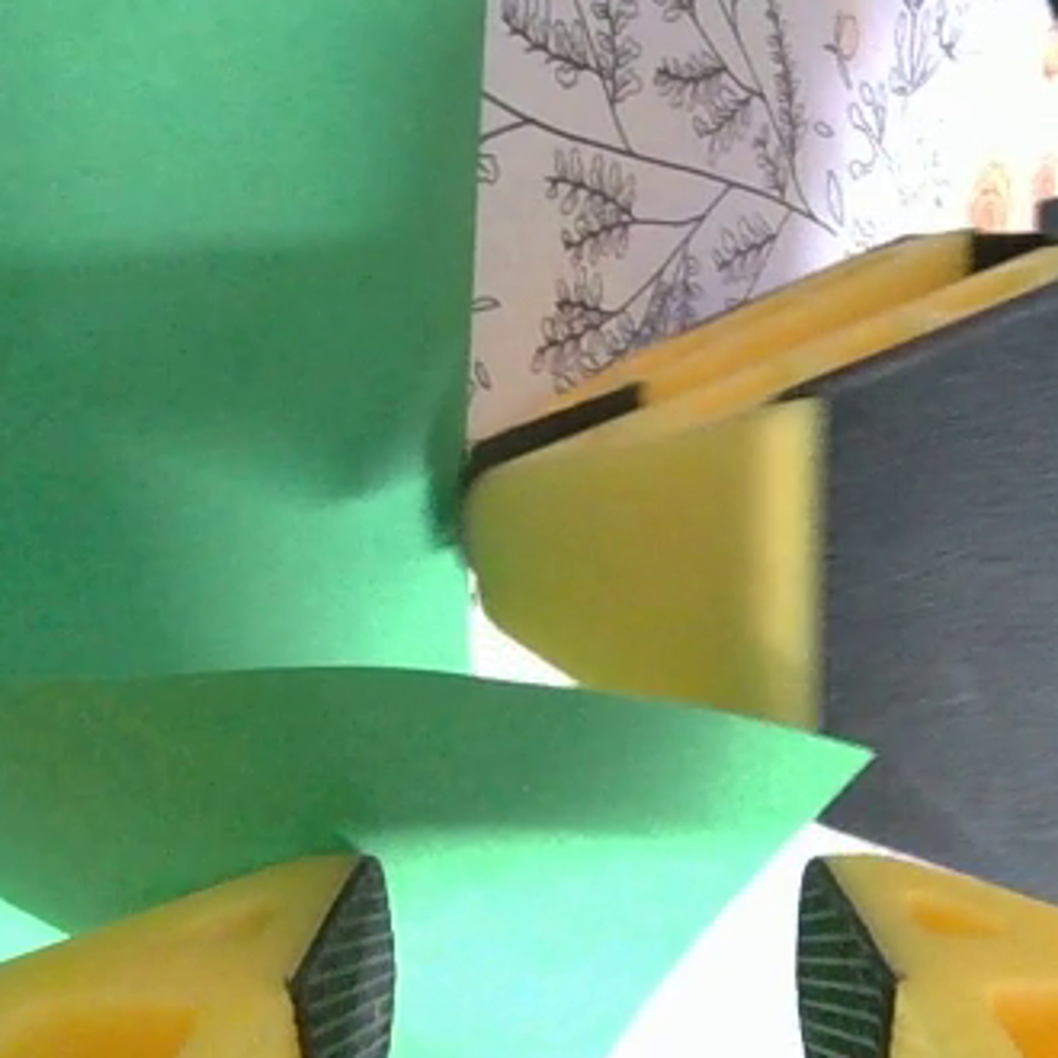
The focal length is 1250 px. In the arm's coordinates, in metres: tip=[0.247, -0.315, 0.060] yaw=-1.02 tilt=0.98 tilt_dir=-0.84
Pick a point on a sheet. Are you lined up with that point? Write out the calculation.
Sheet: at (20, 165)
Where the gripper would land if lowered vertically: (493, 867)
Offset right in the image ≈ -0.011 m
Offset up in the image ≈ 0.054 m
Image right, in the arm's axes = (cos(yaw), sin(yaw)) = (cos(-1.02), sin(-1.02)) = (0.523, -0.852)
Image up, in the arm's axes = (-sin(yaw), cos(yaw)) = (0.852, 0.523)
Move = offset right * image right + offset up * image up = -0.011 * (0.523, -0.852) + 0.054 * (0.852, 0.523) = (0.040, 0.038) m
Goal = tip + move = (0.247, -0.315) + (0.040, 0.038) = (0.287, -0.277) m
Distance to move = sqrt(0.040^2 + 0.038^2) = 0.055 m
Lined up (within 0.02 m)? 0.055 >= 0.02, so no
